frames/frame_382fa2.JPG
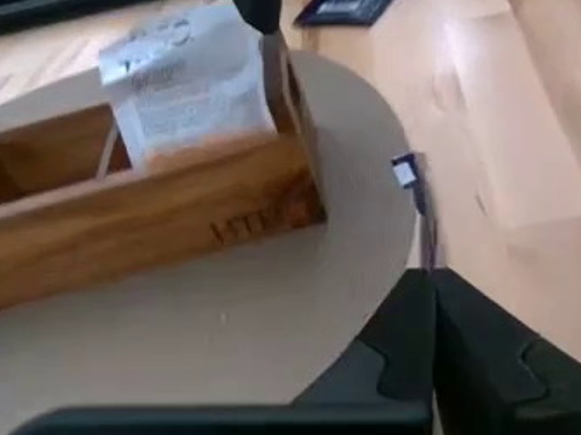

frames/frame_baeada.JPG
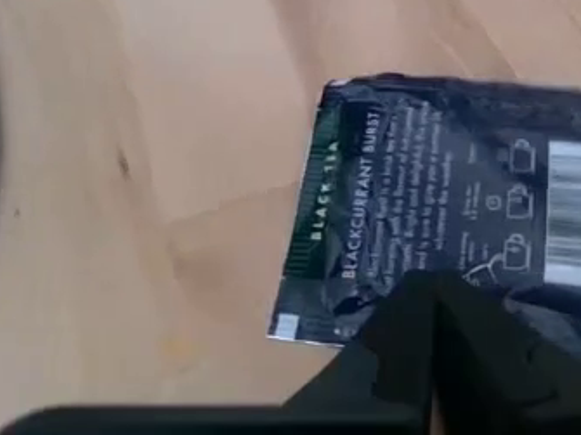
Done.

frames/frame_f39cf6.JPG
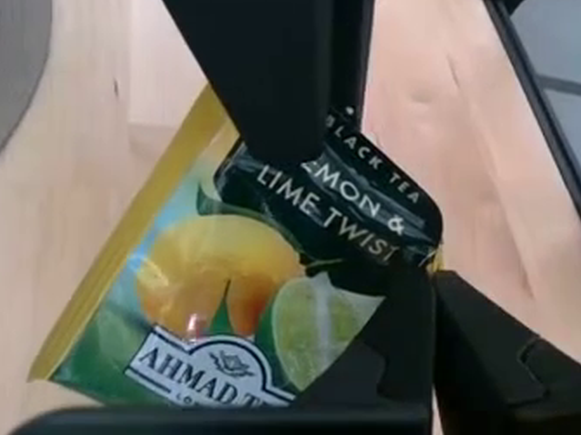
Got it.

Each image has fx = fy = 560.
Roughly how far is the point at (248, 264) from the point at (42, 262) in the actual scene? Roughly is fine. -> Approx. 5 inches.
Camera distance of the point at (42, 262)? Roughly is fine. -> Approx. 8 inches.
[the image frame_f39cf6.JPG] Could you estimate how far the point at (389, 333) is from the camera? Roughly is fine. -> Approx. 3 inches.
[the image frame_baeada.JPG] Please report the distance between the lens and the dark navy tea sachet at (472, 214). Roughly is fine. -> Approx. 4 inches.
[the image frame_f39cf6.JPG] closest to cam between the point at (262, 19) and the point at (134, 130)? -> The point at (262, 19).
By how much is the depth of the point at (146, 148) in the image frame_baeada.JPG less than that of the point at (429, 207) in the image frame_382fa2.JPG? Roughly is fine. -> 4 inches.
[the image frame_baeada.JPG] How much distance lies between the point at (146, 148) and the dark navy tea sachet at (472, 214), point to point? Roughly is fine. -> Approx. 3 inches.
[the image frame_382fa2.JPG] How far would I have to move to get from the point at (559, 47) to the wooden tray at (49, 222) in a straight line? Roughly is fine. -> Approx. 11 inches.
